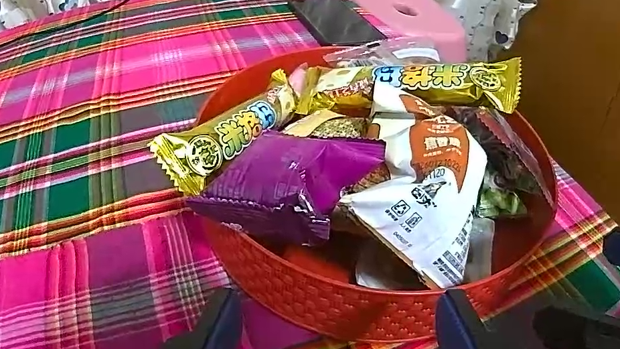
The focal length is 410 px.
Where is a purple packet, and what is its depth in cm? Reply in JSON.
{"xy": [285, 179], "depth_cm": 15.2}
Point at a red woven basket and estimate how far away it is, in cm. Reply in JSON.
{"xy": [285, 272], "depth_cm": 16.5}
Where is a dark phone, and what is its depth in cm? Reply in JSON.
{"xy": [335, 21], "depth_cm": 46.4}
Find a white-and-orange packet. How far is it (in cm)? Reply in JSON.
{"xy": [432, 172], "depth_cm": 16.3}
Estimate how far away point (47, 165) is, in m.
0.261
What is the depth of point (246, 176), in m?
0.159
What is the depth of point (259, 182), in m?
0.155
